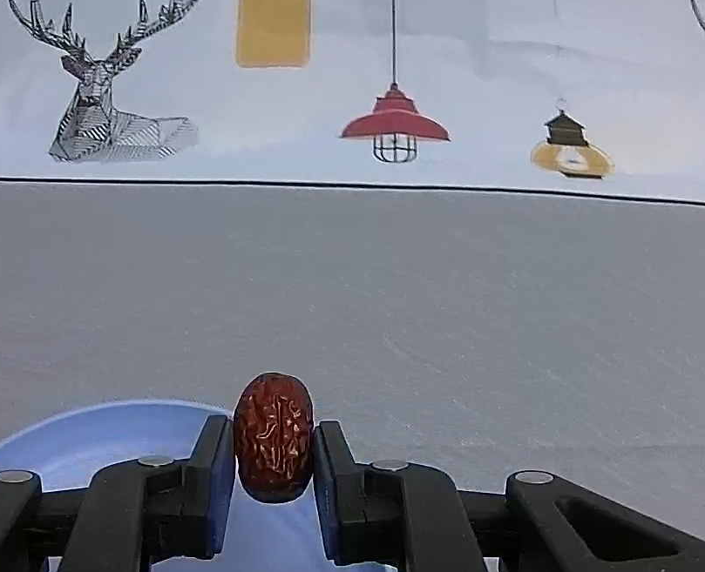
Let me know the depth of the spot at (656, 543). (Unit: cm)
7.5
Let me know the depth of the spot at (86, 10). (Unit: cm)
51.1
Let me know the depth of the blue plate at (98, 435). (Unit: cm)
27.0
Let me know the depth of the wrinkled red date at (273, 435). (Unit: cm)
13.8
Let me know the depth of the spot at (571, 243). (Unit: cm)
40.5
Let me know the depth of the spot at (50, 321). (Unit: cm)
34.7
